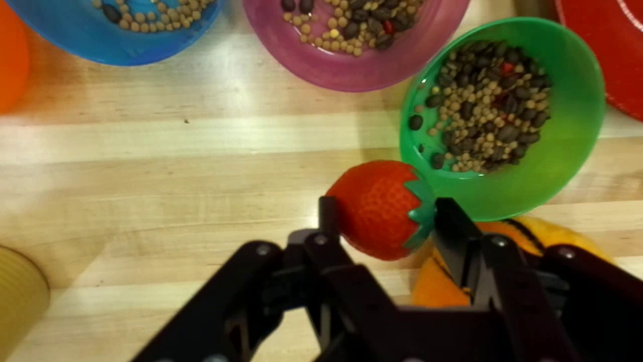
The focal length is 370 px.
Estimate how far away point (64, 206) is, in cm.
26.6
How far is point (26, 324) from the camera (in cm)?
26.3
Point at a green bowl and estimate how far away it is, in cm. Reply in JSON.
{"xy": [572, 146], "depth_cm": 22.8}
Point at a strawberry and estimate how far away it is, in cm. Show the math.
Position in the image: (376, 211)
Edges: (367, 163), (403, 256)
Span in pixels = sqrt((403 - 367)**2 + (256 - 163)**2) = 100 px
Actual span ~ 4.3 cm
Depth = focal length * actual span / span in pixels = 370 * 4.3 / 100 = 15.9 cm
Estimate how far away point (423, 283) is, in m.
0.26
